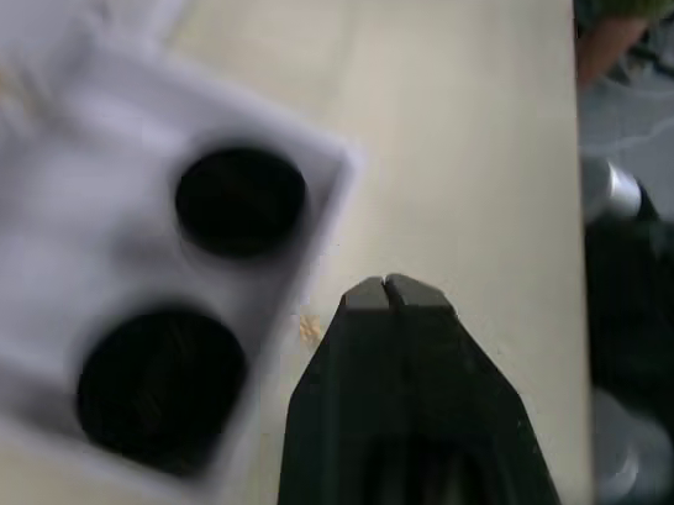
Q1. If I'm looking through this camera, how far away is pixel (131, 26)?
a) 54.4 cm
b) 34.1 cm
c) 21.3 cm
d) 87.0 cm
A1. c) 21.3 cm

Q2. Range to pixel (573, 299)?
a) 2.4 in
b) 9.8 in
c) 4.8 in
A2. b) 9.8 in

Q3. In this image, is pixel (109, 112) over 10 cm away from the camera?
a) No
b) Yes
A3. b) Yes

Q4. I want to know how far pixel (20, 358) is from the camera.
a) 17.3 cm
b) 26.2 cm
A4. a) 17.3 cm

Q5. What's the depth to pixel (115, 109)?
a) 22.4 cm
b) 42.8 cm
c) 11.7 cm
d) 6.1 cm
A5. a) 22.4 cm

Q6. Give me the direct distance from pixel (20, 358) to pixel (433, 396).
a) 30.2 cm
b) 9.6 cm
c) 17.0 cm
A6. c) 17.0 cm

